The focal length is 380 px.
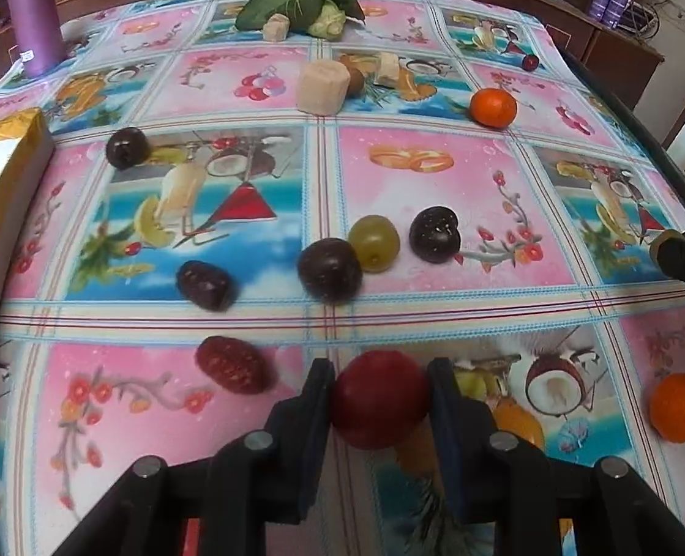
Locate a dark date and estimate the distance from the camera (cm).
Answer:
(204,284), 14.3 cm

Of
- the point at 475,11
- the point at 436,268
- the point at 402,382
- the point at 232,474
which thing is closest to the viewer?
the point at 232,474

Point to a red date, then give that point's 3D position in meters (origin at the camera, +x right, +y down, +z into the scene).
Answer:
[230, 363], at (-0.040, 0.030, 0.127)

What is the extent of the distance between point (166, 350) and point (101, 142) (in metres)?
0.174

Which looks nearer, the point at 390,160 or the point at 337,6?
the point at 390,160

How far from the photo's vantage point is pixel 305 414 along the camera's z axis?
9.0 centimetres

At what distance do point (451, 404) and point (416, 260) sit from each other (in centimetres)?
9.5

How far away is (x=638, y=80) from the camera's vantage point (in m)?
0.994

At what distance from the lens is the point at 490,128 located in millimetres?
250

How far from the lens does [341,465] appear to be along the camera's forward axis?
0.401 feet

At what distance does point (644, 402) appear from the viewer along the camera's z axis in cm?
13.7

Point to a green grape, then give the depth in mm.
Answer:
(374, 243), 157 mm

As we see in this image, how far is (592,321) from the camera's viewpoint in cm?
16.3

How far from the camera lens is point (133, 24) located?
0.354 metres

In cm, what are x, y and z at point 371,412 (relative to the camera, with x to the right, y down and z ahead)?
(0.8, 3.8, 10.0)

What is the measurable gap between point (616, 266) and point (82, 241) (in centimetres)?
30.8

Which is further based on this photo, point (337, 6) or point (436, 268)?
point (337, 6)

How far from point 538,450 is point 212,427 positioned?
109 millimetres

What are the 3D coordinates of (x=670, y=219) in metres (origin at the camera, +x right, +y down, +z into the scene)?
(0.272, -0.049, 0.223)

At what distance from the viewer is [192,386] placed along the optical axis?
134 millimetres

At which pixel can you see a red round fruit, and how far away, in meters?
(379, 399), 0.100 meters
